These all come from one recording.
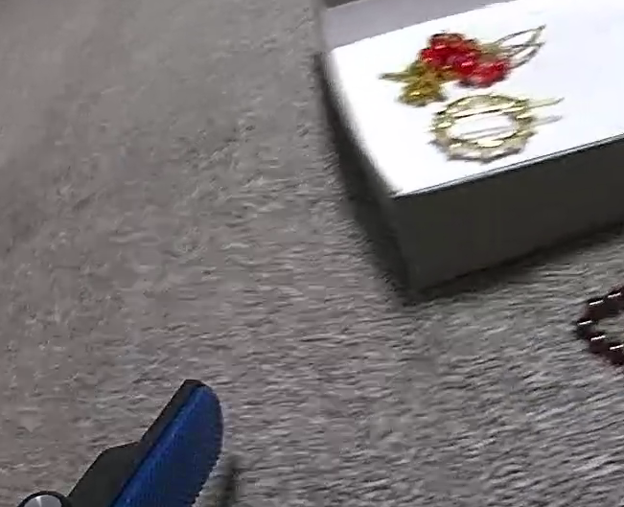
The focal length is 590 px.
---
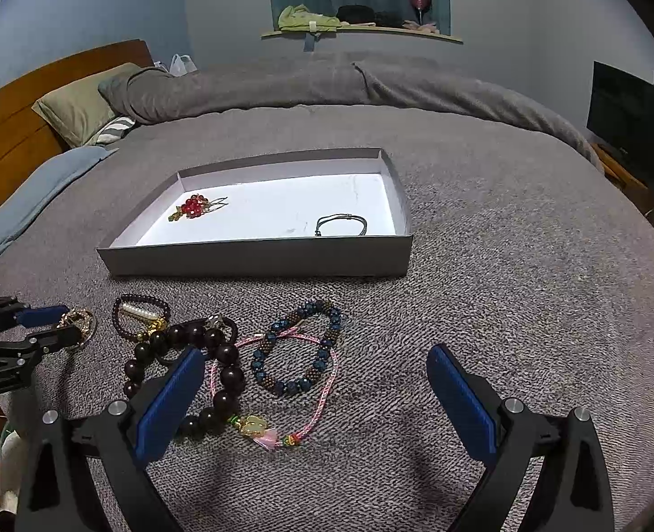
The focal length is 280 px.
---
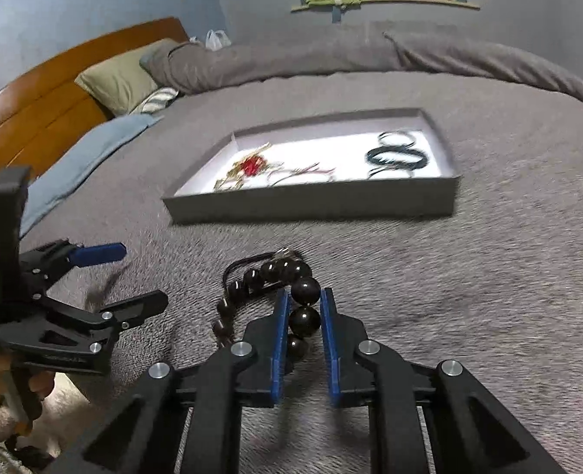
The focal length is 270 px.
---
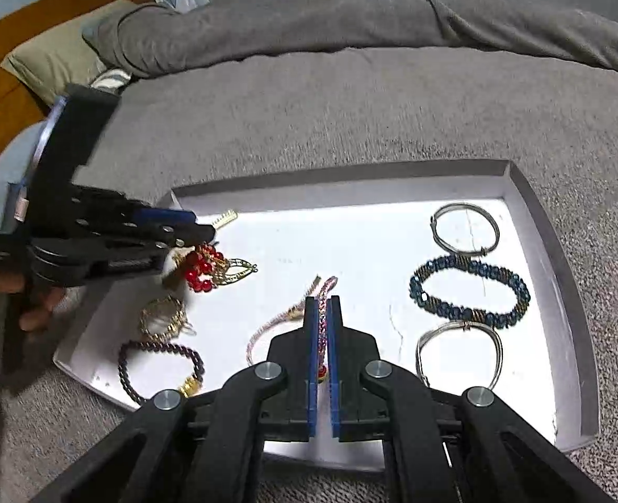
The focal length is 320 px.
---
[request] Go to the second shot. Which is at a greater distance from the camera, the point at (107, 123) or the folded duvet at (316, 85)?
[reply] The point at (107, 123).
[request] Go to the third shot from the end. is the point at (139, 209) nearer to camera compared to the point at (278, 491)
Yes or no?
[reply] No.
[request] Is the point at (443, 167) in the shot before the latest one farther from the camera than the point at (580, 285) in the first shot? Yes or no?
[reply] Yes.
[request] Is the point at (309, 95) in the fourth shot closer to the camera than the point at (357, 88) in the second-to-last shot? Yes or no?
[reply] Yes.
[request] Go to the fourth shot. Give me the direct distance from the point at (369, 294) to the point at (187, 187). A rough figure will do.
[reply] 188 millimetres.
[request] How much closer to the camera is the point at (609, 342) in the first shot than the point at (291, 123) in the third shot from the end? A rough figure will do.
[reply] 432 millimetres.
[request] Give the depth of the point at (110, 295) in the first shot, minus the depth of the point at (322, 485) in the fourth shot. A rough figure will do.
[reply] 84 millimetres.
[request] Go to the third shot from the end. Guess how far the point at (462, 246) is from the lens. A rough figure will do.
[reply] 222 millimetres.
